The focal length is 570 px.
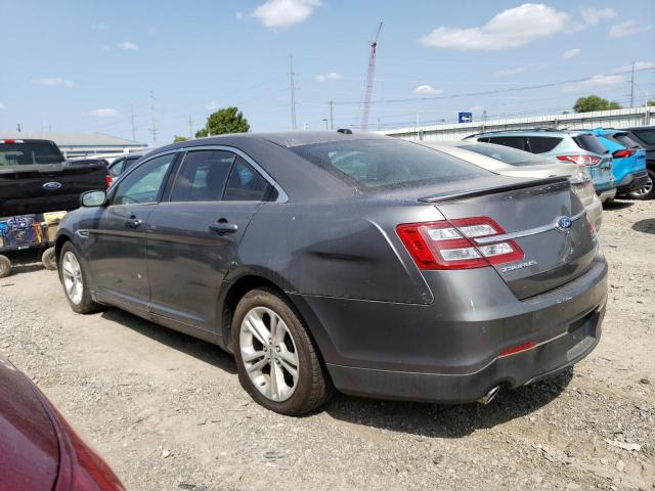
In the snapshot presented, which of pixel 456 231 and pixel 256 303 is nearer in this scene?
pixel 456 231

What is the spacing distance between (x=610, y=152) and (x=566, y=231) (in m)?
9.80

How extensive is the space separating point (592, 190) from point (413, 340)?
5740mm

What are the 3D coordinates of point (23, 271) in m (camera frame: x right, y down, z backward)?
(-4.37, 0.37, -8.17)

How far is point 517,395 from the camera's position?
340cm

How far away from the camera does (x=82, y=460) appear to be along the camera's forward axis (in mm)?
1325

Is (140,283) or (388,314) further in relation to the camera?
(140,283)

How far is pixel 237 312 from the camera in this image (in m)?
3.39

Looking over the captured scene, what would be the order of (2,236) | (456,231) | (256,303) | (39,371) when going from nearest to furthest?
1. (456,231)
2. (256,303)
3. (39,371)
4. (2,236)

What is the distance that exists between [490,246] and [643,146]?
489 inches

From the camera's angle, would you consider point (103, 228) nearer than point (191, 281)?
No

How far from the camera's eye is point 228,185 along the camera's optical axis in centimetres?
368

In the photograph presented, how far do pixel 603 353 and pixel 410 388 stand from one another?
206cm

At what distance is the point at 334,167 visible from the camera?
10.7 feet

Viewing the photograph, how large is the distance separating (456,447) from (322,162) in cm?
170

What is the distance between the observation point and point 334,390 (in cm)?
314

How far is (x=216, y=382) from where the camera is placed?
3.81 m

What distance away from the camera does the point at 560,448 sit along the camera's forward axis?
2.81m

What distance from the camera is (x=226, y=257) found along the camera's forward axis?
11.2 ft

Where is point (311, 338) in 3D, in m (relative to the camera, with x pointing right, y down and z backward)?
(-0.08, 0.49, -3.02)

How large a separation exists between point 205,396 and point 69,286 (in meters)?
2.86

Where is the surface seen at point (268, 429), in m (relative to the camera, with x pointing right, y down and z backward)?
(-0.32, 1.01, -3.14)

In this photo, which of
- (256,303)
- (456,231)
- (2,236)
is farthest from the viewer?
(2,236)
